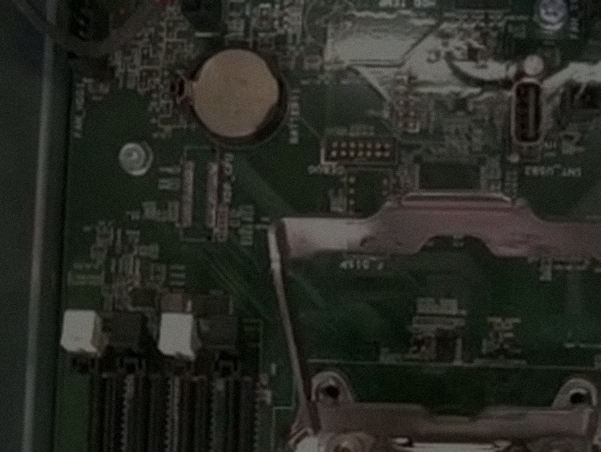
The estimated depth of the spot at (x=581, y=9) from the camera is 18 centimetres.
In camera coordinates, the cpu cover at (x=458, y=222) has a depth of 18 centimetres.
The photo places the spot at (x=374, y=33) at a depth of 19 centimetres.
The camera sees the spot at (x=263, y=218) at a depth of 19 centimetres.
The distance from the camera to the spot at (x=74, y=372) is 19 centimetres.
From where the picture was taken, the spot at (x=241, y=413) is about 18 centimetres away.
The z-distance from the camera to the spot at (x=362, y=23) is 19 centimetres.
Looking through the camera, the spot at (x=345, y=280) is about 18 centimetres away.
